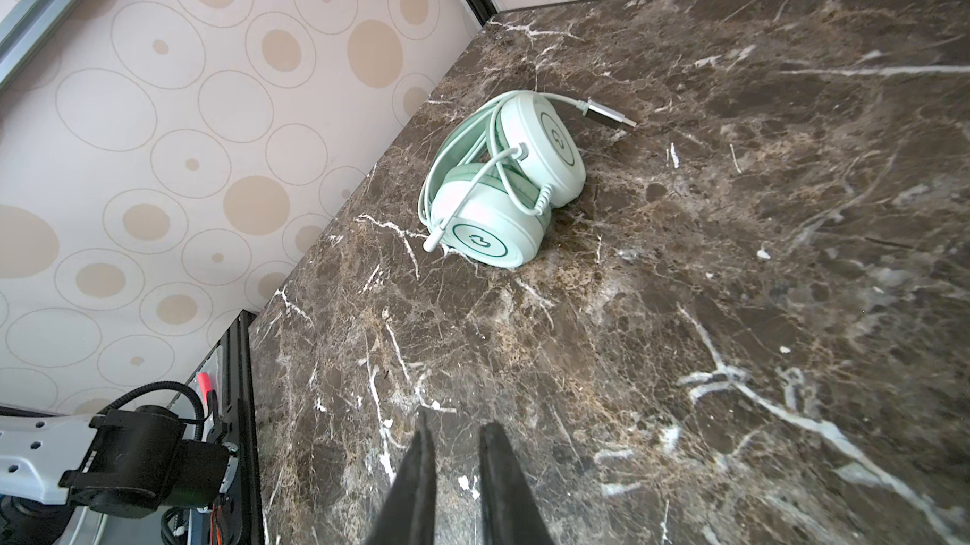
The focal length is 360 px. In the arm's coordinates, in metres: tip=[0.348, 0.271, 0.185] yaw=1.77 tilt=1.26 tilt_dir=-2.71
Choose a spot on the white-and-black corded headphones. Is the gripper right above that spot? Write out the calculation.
White-and-black corded headphones: pixel (486, 204)
Going straight down, the gripper lands at: (634, 508)
Error right in the picture: about -0.029 m
Error up in the picture: about 0.172 m
Picture right, in the arm's axes = (cos(yaw), sin(yaw)) = (cos(1.77), sin(1.77)) = (-0.198, 0.980)
Picture up, in the arm's axes = (-sin(yaw), cos(yaw)) = (-0.980, -0.198)
Move = error right * picture right + error up * picture up = -0.029 * (-0.198, 0.980) + 0.172 * (-0.980, -0.198) = (-0.163, -0.062) m
Goal = tip + move = (0.348, 0.271) + (-0.163, -0.062) = (0.185, 0.209) m
Distance to move = sqrt((-0.163)^2 + (-0.062)^2) = 0.174 m
Lined up (within 0.02 m)? 0.174 >= 0.02, so no
